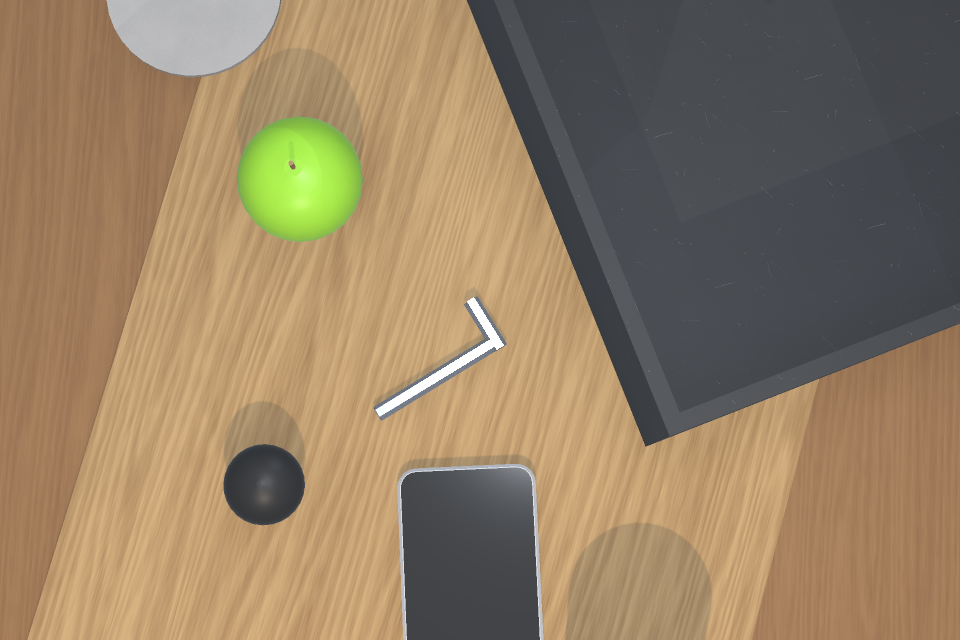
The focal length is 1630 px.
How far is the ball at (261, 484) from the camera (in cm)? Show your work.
True size ≈ 4.2 cm
Endpoints: (223, 484), (304, 484)
Size in the image = 304 - 223 = 81 px
Distance = focal length * true size / size in the image = 1630 * 4.2 / 81 = 84.5 cm
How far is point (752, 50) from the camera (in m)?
0.907
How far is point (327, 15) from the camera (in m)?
0.914
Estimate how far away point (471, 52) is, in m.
0.911
